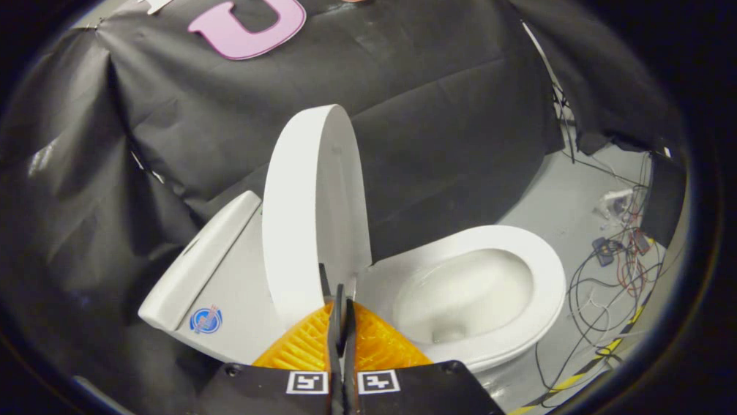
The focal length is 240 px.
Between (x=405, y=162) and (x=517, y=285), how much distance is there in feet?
1.56

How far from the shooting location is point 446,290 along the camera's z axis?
1.515ft

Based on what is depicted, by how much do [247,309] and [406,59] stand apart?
0.74m

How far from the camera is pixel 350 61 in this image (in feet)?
1.70

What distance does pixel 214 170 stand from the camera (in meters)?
0.56

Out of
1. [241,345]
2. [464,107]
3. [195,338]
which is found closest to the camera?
[195,338]

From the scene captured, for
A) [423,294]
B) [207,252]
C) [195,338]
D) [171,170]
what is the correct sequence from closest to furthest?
1. [195,338]
2. [207,252]
3. [423,294]
4. [171,170]

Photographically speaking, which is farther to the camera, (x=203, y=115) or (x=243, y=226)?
(x=203, y=115)

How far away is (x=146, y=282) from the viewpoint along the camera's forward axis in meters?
0.29

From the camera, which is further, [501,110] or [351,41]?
[501,110]

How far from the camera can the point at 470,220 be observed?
2.710ft

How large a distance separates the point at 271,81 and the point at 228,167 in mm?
292

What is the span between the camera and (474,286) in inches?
17.65

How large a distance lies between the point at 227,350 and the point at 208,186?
0.53 metres

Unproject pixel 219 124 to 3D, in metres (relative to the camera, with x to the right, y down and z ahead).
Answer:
(-0.393, -0.263, 0.517)

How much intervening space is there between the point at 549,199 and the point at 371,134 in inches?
31.70

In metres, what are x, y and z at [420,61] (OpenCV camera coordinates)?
(0.159, -0.474, 0.549)

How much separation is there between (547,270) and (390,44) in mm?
692

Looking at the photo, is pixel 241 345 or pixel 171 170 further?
pixel 171 170

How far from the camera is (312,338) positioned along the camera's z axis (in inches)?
3.67

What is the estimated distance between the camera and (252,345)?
246mm

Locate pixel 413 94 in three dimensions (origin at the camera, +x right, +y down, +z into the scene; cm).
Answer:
(13.3, -36.0, 59.1)

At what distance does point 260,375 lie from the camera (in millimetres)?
56
